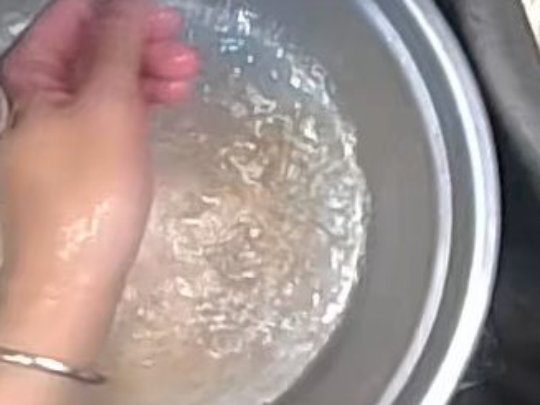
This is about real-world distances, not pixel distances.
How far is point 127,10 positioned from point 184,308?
0.38m

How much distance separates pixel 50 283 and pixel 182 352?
392 mm

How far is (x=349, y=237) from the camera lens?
749 millimetres

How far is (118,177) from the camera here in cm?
36.0

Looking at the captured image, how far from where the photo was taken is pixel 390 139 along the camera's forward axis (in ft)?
2.44

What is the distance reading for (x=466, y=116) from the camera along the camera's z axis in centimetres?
59.8

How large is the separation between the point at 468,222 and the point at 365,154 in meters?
0.16

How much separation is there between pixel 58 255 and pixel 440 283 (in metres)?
0.32

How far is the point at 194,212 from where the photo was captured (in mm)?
738

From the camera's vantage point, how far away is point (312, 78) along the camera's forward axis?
2.444ft

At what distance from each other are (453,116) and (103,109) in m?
0.29

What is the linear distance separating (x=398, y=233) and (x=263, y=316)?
0.11 metres

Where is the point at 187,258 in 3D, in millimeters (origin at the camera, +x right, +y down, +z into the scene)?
(-61, 41, 734)

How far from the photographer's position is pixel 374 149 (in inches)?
29.36

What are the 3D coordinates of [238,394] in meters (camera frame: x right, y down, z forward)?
(-0.024, 0.140, 0.738)

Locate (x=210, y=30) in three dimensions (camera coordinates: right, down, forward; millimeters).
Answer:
(-45, -128, 744)

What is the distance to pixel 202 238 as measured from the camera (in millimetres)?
737

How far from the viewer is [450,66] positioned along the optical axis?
60.1 cm
